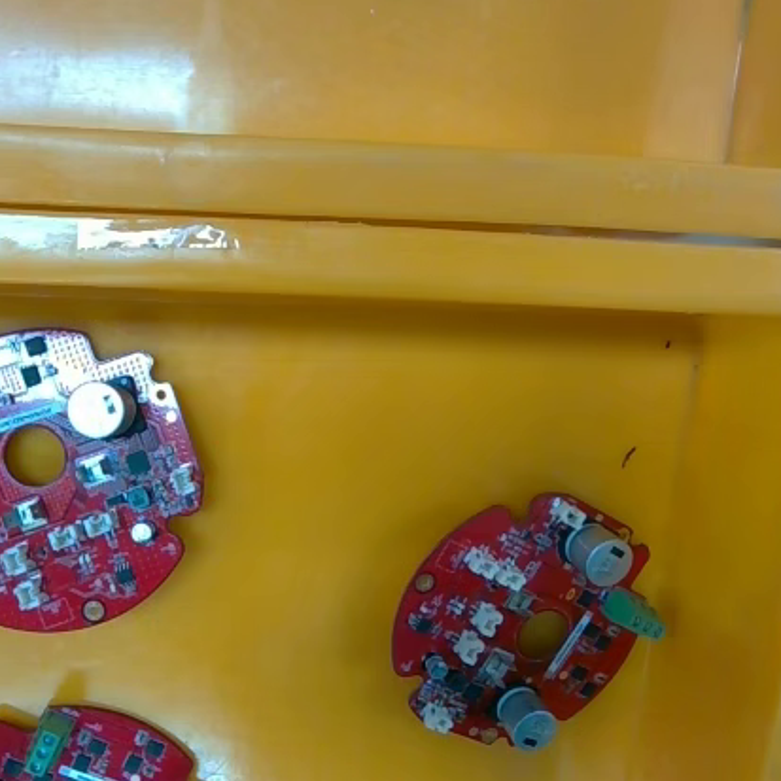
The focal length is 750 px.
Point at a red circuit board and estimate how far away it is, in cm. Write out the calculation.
Position in the image: (498, 562)
Edge pixels: (391, 651), (604, 596)
Apparent size = √((604 - 391)² + (651 - 596)²) = 220 px
True size ≈ 7.6 cm
Distance from the camera = focal length · true size / apparent size = 750 · 7.6 / 220 = 25.9 cm
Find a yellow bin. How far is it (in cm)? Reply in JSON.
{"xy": [371, 250], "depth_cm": 16.1}
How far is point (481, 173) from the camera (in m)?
0.158
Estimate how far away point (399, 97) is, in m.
0.211
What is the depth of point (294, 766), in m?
0.267
